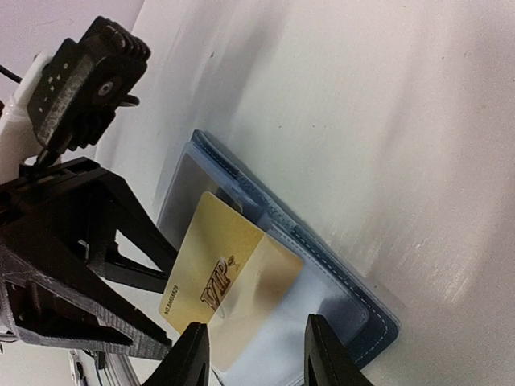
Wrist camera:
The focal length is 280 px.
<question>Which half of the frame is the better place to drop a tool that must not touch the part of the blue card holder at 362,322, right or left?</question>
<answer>left</answer>
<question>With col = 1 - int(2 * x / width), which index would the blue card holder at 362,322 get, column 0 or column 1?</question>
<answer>column 0</answer>
